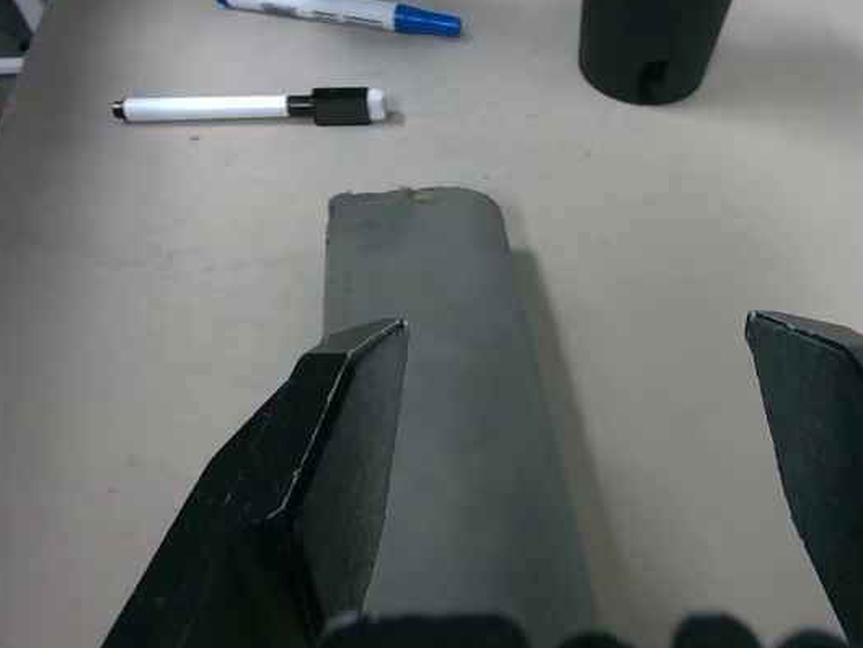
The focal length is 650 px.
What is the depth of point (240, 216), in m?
0.21
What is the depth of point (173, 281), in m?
0.20
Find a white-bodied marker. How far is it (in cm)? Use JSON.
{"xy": [328, 106], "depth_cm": 23.4}
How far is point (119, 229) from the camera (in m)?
0.21
